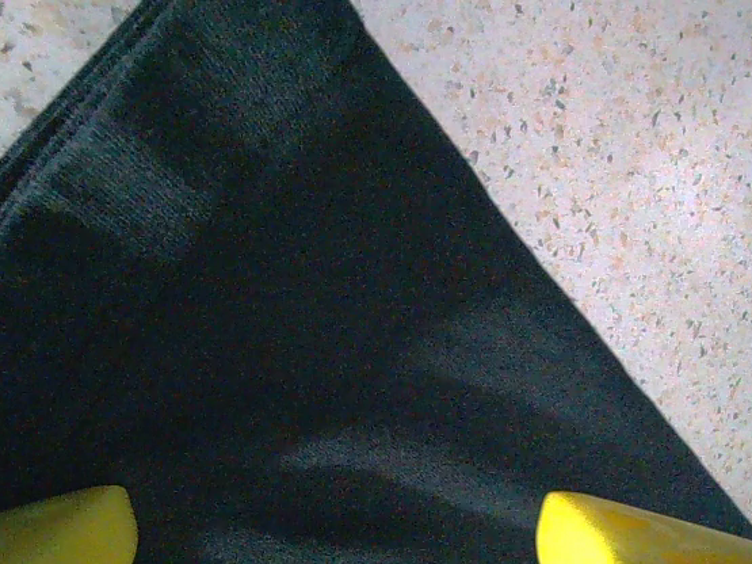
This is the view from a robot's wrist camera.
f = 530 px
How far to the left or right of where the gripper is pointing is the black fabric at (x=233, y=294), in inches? Left 0.7 in
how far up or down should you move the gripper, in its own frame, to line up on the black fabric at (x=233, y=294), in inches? Up 1.3 in
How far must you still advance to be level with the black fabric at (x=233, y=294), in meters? 0.021 m
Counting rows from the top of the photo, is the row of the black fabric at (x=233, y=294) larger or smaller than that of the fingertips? Smaller
